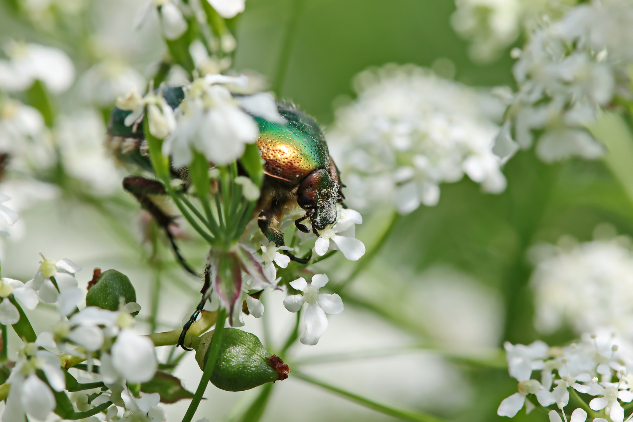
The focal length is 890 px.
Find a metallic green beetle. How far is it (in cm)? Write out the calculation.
Position in the image: (281, 170)
Opposite edges: (111, 150), (342, 186)
Apparent size = sqrt((342 - 111)**2 + (186 - 150)**2) = 234 px
Actual size ~ 1.8 cm
Depth = focal length * actual size / apparent size = 890 * 1.8 / 234 = 6.8 cm
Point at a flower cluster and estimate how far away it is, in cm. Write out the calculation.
Position in the image: (414, 137)
Opposite edges: (329, 142), (497, 131)
Apparent size = sqrt((497 - 329)**2 + (142 - 131)**2) = 168 px
Actual size ~ 1.6 cm
Depth = focal length * actual size / apparent size = 890 * 1.6 / 168 = 8.5 cm
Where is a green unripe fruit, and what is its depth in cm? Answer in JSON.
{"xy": [241, 361], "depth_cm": 6.0}
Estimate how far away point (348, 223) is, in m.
0.066
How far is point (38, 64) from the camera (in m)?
0.093
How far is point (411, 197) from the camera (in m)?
0.078
